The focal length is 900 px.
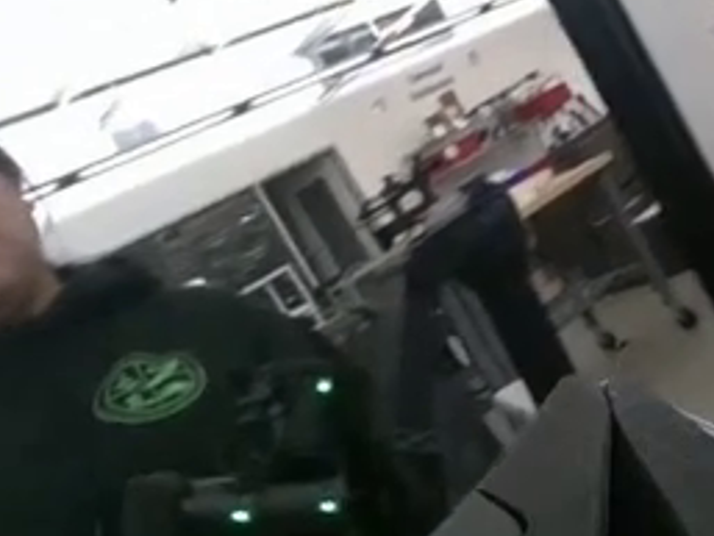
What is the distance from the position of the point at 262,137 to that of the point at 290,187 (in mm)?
279

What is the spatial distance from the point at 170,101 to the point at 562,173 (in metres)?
2.033

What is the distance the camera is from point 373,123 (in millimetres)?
4783

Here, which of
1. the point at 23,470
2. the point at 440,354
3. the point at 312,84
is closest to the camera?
the point at 440,354

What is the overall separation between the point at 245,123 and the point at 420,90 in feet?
3.048

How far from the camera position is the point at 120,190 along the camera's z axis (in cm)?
445.4

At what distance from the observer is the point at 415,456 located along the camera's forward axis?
71.8cm

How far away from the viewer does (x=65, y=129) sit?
4.371m

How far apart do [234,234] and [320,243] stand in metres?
0.408

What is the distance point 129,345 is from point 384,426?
32.3 centimetres

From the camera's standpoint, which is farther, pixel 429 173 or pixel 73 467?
pixel 429 173

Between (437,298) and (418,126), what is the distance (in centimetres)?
409.9

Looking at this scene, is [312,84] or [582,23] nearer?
[582,23]

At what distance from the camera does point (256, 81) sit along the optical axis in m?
4.609

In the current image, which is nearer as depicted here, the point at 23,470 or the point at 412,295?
the point at 412,295

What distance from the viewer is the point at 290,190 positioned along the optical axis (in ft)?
15.319

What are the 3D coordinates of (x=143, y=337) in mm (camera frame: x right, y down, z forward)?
(-204, 68, 941)

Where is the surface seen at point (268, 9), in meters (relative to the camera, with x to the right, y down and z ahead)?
(-0.416, -1.271, 4.585)

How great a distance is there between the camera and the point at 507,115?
15.942 feet

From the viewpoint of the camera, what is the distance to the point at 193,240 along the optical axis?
4.501 metres

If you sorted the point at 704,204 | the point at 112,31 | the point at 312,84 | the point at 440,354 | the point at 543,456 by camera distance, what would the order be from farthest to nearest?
the point at 312,84 > the point at 112,31 > the point at 440,354 > the point at 704,204 > the point at 543,456

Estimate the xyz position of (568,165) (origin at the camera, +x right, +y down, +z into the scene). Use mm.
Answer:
(1161, -565, 4856)

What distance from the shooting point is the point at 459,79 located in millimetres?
4851
